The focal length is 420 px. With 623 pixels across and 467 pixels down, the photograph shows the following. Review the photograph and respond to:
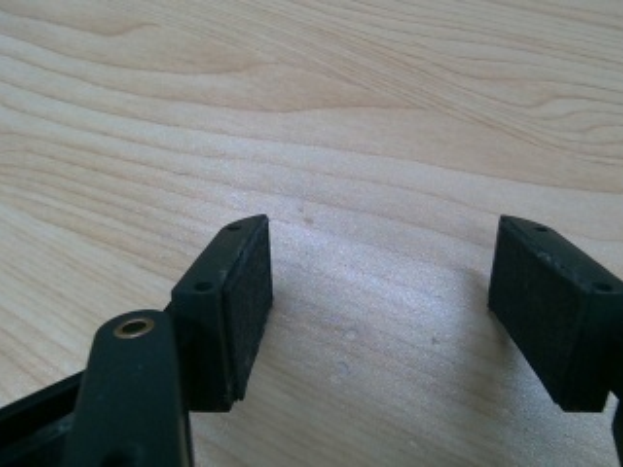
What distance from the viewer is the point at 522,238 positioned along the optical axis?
0.082 m

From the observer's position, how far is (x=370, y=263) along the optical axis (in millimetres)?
119

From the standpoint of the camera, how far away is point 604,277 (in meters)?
0.066

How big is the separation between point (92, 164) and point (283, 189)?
0.206 feet

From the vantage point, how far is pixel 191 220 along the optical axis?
129 millimetres

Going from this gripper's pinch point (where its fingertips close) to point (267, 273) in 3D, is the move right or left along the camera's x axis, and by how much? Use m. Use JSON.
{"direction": "left", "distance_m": 0.029}

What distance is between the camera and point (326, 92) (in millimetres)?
148

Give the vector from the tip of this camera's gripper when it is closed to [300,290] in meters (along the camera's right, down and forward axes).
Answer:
(-0.021, 0.009, 0.005)

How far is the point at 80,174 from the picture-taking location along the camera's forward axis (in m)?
0.140

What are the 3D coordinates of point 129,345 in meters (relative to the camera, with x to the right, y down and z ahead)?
(-0.026, 0.016, 0.063)

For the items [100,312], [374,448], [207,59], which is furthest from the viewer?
[207,59]

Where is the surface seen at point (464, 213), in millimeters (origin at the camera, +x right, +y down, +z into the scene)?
(46, -6, 123)

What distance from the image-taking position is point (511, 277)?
0.086 m

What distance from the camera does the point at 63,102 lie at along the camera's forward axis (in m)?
0.155

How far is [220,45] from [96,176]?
6.7cm

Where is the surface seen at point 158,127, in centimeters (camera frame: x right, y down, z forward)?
(-5.1, -3.6, 14.6)

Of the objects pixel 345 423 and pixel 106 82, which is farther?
pixel 106 82

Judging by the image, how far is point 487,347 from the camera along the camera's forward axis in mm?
106

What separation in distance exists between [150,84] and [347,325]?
111mm

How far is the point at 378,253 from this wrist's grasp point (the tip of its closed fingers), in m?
0.009

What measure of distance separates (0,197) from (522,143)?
0.543ft

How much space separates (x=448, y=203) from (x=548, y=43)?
83 millimetres

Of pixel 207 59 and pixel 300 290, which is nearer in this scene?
pixel 300 290

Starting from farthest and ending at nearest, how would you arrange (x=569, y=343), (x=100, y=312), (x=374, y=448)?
(x=100, y=312), (x=374, y=448), (x=569, y=343)

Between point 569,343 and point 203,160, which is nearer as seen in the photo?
point 569,343

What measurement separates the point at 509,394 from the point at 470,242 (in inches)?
1.64

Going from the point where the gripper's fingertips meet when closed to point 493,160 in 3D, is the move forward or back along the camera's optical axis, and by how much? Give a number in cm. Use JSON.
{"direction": "forward", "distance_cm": 2.0}
